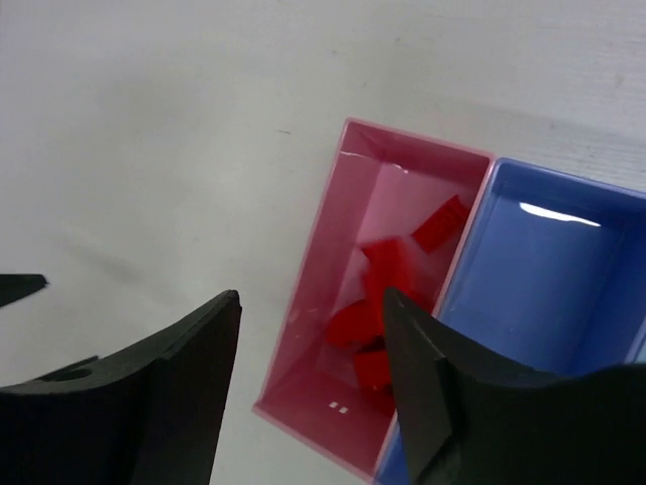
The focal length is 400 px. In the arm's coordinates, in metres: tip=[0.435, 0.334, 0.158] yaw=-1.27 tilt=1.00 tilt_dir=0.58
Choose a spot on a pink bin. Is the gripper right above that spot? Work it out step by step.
Pink bin: at (394, 177)
Spot straight below the gripper: (375, 287)
Gap right in the image: about 0.005 m
Gap up in the image: about 0.069 m
Image right, in the arm's axes = (cos(yaw), sin(yaw)) = (cos(-1.27), sin(-1.27)) = (0.296, -0.955)
Image up, in the arm's axes = (-sin(yaw), cos(yaw)) = (0.955, 0.296)
Move = gap right * image right + gap up * image up = 0.005 * (0.296, -0.955) + 0.069 * (0.955, 0.296) = (0.067, 0.016) m
New position = tip + move = (0.435, 0.334) + (0.067, 0.016) = (0.502, 0.350) m
Length of the move = sqrt(0.067^2 + 0.016^2) = 0.069 m
Lined up (within 0.02 m)? 0.069 >= 0.02, so no
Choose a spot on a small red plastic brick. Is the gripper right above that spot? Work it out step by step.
Small red plastic brick: at (447, 221)
Spot straight below the gripper: (375, 287)
Gap right in the image: about 0.038 m
Gap up in the image: about 0.037 m
Image right, in the arm's axes = (cos(yaw), sin(yaw)) = (cos(-1.27), sin(-1.27)) = (0.296, -0.955)
Image up, in the arm's axes = (-sin(yaw), cos(yaw)) = (0.955, 0.296)
Move = gap right * image right + gap up * image up = 0.038 * (0.296, -0.955) + 0.037 * (0.955, 0.296) = (0.047, -0.025) m
New position = tip + move = (0.435, 0.334) + (0.047, -0.025) = (0.482, 0.309) m
Length of the move = sqrt(0.047^2 + (-0.025)^2) = 0.053 m
Lined up (within 0.02 m)? 0.053 >= 0.02, so no
